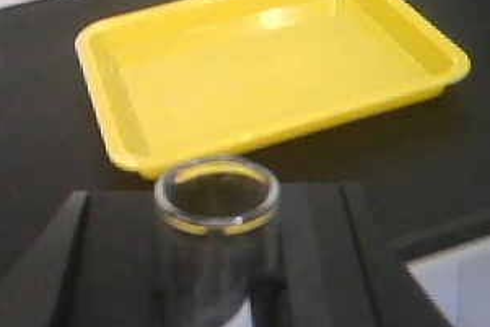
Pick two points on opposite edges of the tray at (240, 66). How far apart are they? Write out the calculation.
True size ≈ 33.0 cm
Edges: (95, 108), (420, 15)
Apparent size = √((420 − 95)² + (108 − 15)²) = 338 px
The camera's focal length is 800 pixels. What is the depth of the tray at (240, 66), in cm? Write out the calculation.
Distance from the camera = focal length × true size ÷ apparent size = 800 × 33.0 ÷ 338 = 78.1 cm
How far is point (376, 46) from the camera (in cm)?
81.1
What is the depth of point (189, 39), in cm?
87.0
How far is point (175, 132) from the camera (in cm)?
73.1
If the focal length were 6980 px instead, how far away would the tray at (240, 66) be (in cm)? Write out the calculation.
Distance from the camera = focal length × true size ÷ apparent size = 6980 × 33.0 ÷ 338 = 681.5 cm
